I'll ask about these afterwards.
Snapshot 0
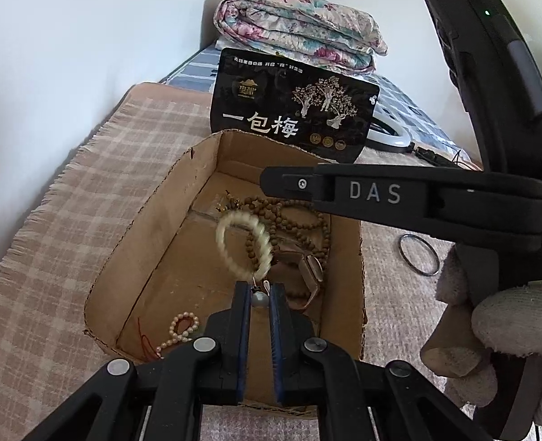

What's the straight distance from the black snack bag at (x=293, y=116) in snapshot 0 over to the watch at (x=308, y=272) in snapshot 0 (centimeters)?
24.1
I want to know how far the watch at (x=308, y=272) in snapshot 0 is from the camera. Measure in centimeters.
24.3
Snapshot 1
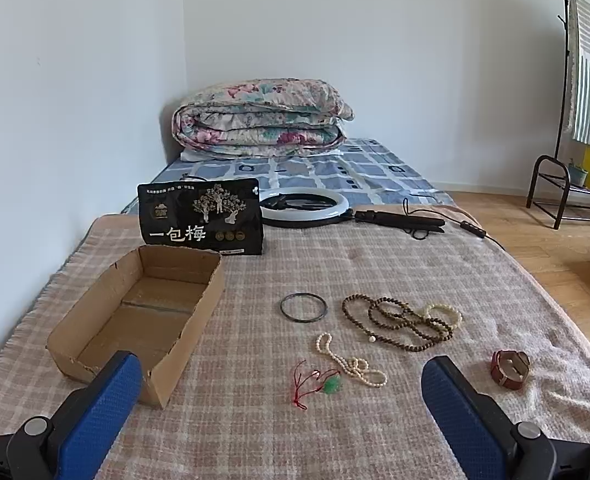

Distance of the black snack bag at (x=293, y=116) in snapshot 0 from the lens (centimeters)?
38.3
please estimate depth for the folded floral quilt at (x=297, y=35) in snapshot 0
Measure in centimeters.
95.5
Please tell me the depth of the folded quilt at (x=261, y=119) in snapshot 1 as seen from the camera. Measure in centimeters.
132.1
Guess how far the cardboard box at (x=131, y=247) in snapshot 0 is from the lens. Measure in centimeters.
18.4
